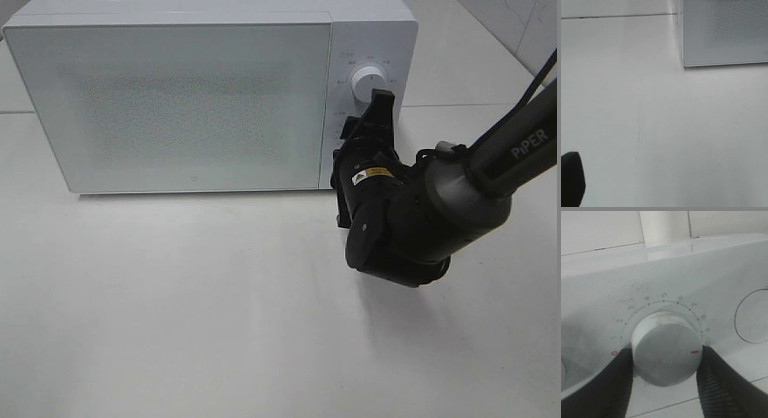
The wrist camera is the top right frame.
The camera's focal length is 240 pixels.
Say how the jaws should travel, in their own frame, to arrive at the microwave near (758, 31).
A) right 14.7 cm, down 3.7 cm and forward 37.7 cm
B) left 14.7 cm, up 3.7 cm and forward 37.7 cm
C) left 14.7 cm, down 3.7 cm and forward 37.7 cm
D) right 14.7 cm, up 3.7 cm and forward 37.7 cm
D)
